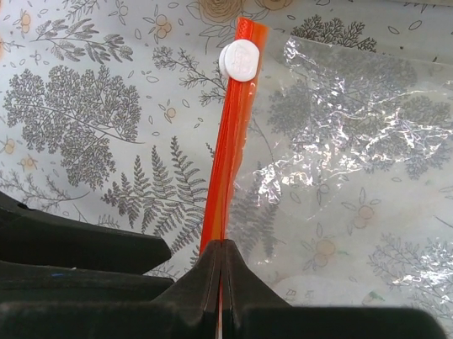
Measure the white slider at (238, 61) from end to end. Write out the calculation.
Real span ≈ 1.6 cm
Edge pixels: (233, 78), (246, 39)
Apparent span = √((246 - 233)² + (78 - 39)²) = 41 px
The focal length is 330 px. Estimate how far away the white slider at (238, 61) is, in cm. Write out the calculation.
Depth = focal length × real span / apparent span = 330 × 1.6 / 41 = 12.9 cm
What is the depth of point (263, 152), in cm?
24.2
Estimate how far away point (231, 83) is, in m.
0.136
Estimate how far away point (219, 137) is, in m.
0.144
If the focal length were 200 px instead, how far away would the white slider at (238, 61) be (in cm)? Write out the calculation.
Depth = focal length × real span / apparent span = 200 × 1.6 / 41 = 7.8 cm
